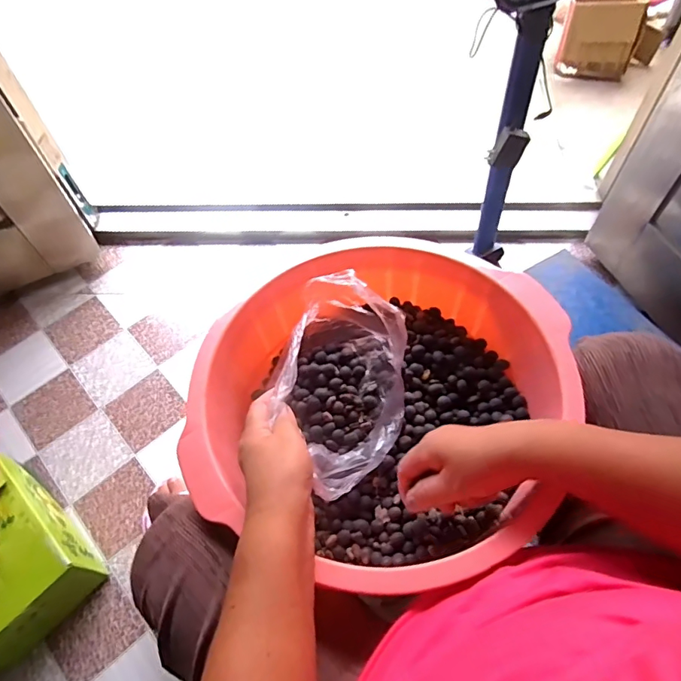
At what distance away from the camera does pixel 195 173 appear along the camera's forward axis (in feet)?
4.110

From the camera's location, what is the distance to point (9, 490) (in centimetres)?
75.9

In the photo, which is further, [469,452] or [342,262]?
[342,262]

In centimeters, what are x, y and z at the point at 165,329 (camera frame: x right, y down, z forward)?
(-38.6, -2.2, 107.7)

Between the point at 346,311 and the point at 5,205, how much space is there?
2.791 feet

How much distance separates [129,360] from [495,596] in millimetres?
914

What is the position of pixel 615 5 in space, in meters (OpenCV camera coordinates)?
(0.868, -1.046, 1.634)

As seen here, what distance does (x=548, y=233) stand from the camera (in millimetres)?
1159

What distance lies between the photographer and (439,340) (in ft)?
1.826

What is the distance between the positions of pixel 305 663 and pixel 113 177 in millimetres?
1188

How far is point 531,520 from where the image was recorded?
0.376m

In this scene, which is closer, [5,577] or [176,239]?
[5,577]

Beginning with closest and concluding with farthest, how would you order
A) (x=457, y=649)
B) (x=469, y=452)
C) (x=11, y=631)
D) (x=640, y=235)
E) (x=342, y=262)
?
(x=457, y=649) < (x=469, y=452) < (x=342, y=262) < (x=11, y=631) < (x=640, y=235)

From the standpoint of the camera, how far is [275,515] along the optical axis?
1.101 ft

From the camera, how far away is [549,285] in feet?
3.133

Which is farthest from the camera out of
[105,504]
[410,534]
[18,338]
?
[18,338]

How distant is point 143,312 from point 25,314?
0.878 ft

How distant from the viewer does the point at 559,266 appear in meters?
0.978

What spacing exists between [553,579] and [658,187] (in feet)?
2.820

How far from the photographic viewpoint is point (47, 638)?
2.425 ft

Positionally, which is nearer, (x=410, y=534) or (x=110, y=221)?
(x=410, y=534)

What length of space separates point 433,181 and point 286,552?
40.34 inches

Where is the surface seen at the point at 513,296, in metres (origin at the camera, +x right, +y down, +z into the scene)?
(0.175, -0.043, 0.496)
